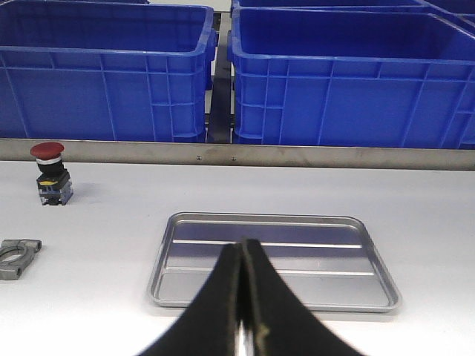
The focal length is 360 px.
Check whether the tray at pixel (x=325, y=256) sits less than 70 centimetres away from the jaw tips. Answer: yes
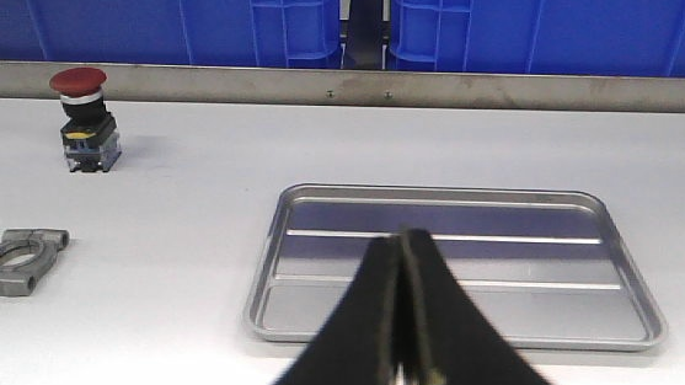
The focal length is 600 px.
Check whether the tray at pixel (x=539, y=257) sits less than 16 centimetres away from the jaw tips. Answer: no
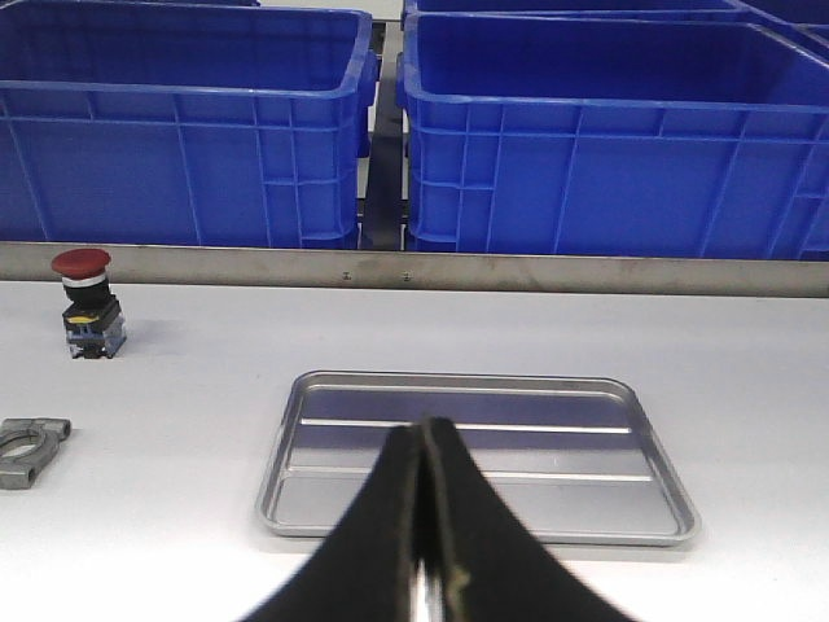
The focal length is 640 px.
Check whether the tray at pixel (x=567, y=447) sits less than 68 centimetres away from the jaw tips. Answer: yes
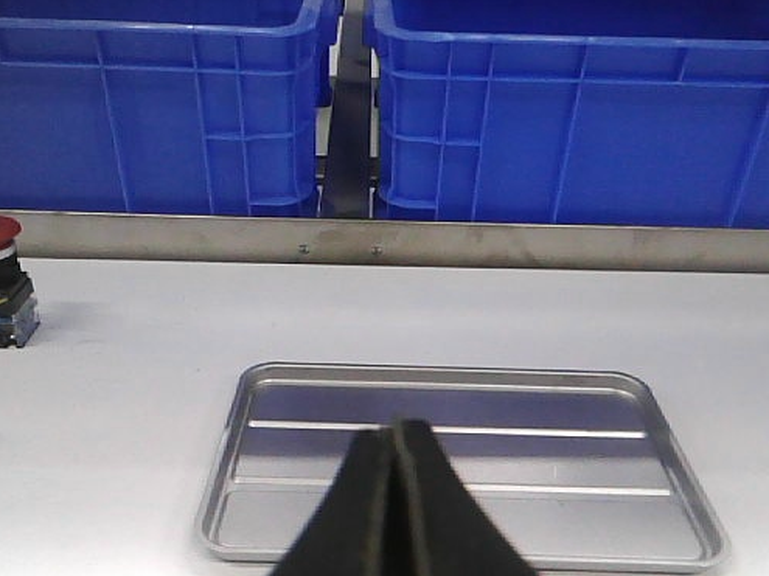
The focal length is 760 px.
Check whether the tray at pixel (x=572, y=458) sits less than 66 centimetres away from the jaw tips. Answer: yes
